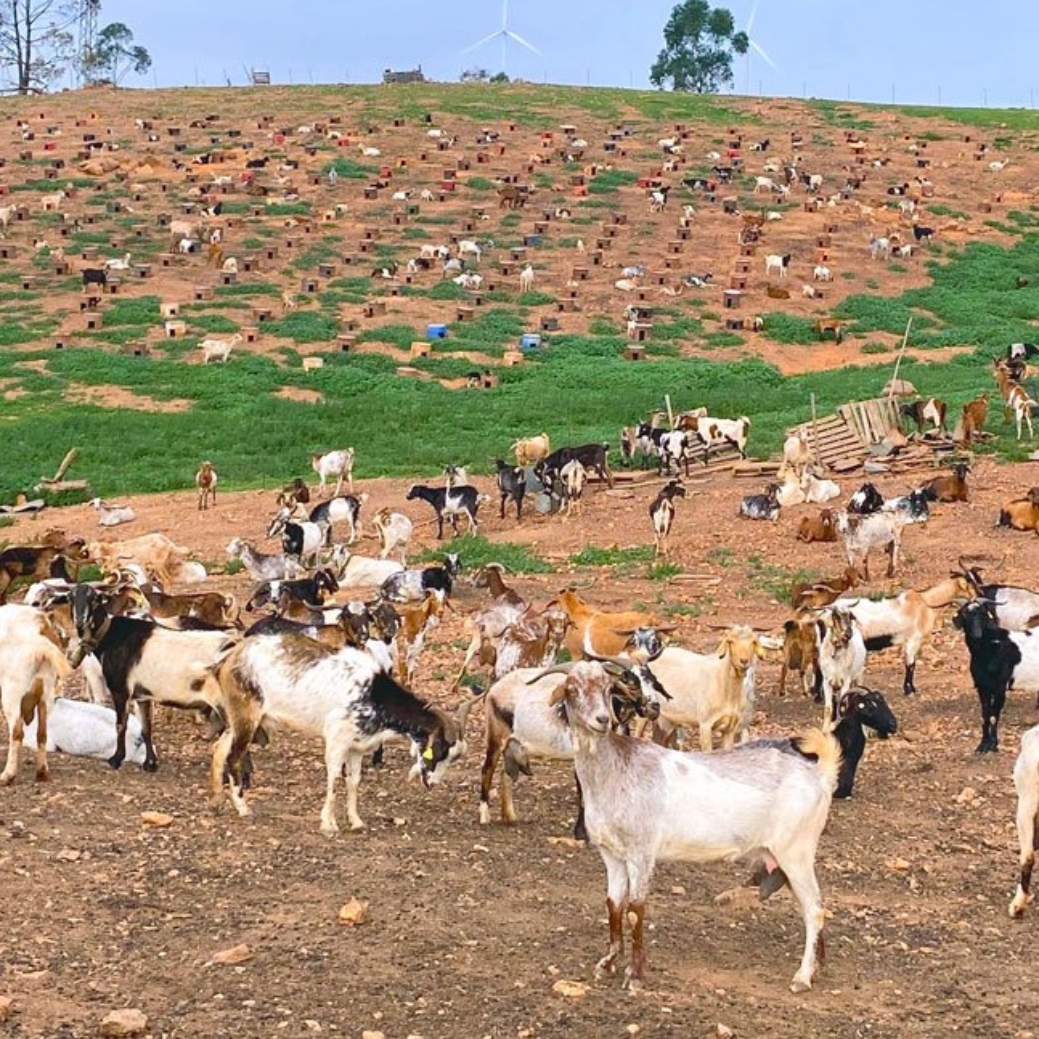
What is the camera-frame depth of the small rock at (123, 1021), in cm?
799.2
